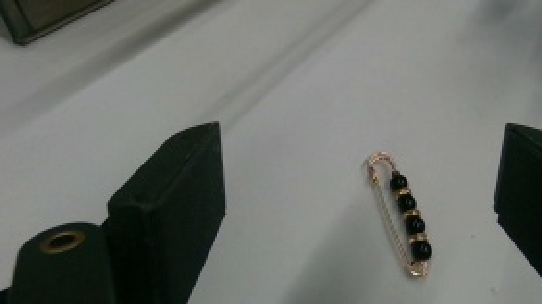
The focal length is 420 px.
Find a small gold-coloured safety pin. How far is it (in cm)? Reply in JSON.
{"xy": [414, 262], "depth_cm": 15.6}
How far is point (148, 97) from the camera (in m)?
0.194
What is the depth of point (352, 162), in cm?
18.6
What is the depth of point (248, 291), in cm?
14.4
